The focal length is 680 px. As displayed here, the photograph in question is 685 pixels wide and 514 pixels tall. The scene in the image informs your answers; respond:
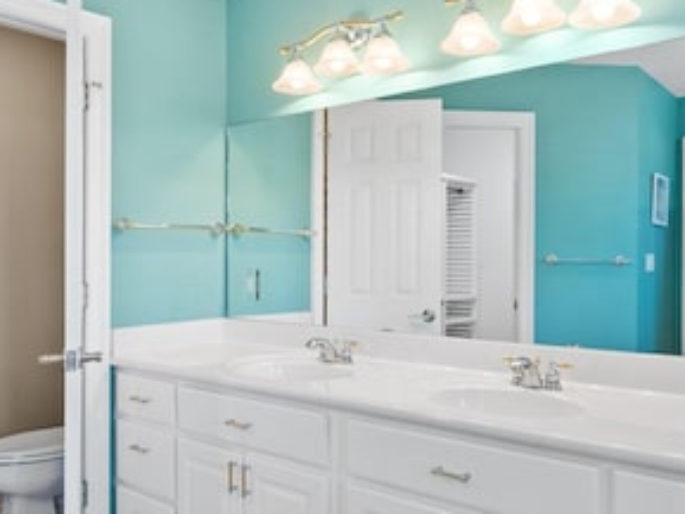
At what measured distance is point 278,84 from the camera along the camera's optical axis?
8.93 ft

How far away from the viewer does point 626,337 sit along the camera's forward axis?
188 centimetres

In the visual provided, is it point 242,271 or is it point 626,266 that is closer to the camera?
point 626,266

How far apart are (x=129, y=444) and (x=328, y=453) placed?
3.39 feet

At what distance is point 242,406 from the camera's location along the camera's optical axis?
2.09m

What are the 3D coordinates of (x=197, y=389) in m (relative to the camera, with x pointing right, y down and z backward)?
(-0.47, 0.43, -2.25)

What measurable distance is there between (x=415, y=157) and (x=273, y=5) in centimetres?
100

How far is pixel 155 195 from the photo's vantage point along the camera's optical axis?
2800 mm

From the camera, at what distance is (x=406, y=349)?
7.90ft

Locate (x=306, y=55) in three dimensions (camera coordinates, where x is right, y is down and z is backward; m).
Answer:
(-0.14, -0.81, -2.71)

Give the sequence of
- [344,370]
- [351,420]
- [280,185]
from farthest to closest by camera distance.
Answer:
[280,185], [344,370], [351,420]

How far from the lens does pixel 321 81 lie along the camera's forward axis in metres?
2.67

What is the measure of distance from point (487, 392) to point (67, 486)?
3.91ft

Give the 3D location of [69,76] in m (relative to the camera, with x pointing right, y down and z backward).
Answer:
(-0.76, -0.51, -1.93)

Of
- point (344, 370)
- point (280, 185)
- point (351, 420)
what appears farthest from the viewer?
point (280, 185)

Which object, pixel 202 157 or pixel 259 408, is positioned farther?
pixel 202 157

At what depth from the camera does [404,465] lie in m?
1.70

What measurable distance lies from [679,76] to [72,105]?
1683mm

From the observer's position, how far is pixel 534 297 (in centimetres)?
207

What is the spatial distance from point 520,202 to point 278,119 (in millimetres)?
1191

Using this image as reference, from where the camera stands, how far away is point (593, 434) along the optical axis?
140 cm

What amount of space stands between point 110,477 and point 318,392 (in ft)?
3.99

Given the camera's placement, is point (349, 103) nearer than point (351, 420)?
No
